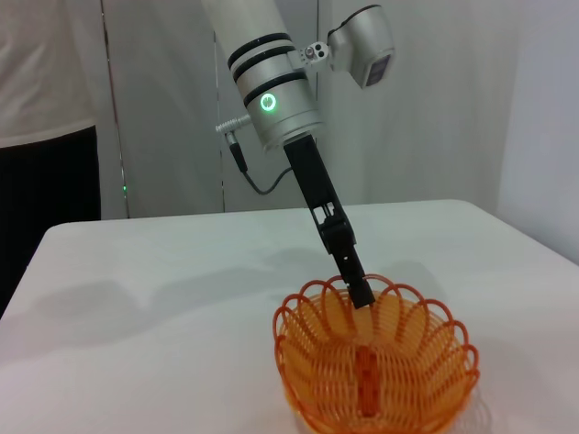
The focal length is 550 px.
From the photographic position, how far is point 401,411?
377 millimetres

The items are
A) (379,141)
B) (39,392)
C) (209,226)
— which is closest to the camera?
(39,392)

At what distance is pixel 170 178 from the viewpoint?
1830 millimetres

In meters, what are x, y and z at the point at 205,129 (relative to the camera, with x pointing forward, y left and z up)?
(1.813, 0.271, 0.284)

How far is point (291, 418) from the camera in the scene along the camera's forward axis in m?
0.385

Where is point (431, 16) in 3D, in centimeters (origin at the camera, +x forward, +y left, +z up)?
(105.5, -26.8, 37.7)

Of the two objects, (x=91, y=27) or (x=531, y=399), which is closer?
(x=531, y=399)

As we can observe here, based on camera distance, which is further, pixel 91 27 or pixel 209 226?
pixel 91 27

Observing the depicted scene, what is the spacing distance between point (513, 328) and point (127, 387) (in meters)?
0.337

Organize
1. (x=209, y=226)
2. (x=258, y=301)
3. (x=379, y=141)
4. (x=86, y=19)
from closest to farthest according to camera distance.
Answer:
(x=258, y=301) < (x=209, y=226) < (x=379, y=141) < (x=86, y=19)

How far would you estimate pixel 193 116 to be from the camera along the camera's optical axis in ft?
5.877

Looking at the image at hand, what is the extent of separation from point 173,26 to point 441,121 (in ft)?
3.296

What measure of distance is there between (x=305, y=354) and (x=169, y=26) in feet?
4.893

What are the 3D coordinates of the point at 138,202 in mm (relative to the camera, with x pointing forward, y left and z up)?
(1834, 496, 48)

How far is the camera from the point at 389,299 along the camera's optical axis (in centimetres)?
44.7

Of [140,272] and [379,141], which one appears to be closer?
[140,272]

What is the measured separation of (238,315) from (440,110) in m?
0.682

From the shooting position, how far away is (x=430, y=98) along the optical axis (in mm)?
1073

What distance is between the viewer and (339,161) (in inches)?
66.89

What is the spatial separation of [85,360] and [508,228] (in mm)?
559

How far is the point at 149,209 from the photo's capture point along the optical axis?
185.0 cm

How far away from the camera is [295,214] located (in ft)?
2.551

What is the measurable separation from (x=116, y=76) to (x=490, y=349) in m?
1.509
